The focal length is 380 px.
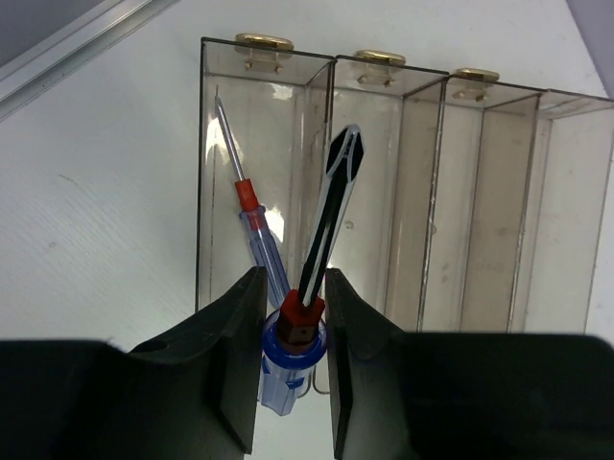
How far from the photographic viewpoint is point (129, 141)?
0.26 metres

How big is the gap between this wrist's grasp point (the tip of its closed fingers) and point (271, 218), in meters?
0.15

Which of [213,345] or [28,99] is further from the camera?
[28,99]

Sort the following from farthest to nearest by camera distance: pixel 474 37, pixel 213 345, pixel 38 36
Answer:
pixel 474 37 → pixel 38 36 → pixel 213 345

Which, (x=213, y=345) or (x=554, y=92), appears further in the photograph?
(x=554, y=92)

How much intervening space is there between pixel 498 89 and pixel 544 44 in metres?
0.11

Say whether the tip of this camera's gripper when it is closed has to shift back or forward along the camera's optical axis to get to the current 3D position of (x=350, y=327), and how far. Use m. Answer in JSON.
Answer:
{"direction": "back", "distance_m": 0.064}

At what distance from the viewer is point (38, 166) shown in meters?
0.25

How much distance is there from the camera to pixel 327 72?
23.3 cm

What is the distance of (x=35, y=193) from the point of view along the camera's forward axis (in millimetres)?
253

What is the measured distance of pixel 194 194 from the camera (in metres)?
0.28

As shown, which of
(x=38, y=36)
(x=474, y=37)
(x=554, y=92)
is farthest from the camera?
(x=474, y=37)

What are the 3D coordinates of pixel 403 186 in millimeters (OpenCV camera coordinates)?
(75, -39, 300)

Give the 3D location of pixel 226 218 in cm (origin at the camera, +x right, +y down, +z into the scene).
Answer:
(-6.3, -1.3, 28.4)

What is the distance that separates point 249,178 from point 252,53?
84 millimetres

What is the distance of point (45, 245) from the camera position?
0.26 metres

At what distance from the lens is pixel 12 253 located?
25.4 centimetres

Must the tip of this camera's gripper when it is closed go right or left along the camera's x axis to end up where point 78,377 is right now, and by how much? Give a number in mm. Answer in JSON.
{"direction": "left", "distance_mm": 16}

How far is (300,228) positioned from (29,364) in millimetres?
262

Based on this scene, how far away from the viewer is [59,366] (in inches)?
1.29

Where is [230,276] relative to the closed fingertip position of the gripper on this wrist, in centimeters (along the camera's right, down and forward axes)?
(-5.5, 1.5, 14.1)

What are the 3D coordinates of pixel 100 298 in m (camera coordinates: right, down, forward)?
(-0.152, 0.046, 0.270)

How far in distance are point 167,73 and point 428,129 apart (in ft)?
0.62

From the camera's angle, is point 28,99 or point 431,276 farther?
point 431,276

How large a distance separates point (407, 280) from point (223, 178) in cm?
16.2

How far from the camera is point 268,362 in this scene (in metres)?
0.14

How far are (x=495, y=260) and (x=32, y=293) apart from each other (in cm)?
35.1
